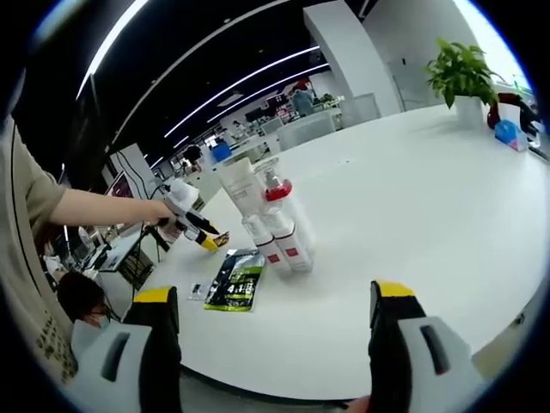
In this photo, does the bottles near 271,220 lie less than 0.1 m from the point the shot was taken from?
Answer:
no
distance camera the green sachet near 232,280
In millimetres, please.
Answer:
322 mm
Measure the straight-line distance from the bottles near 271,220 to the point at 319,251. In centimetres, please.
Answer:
11.7 cm
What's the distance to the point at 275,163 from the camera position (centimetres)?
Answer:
24.2 cm
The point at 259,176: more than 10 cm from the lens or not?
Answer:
yes
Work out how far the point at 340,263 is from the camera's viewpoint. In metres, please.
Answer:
0.250 m
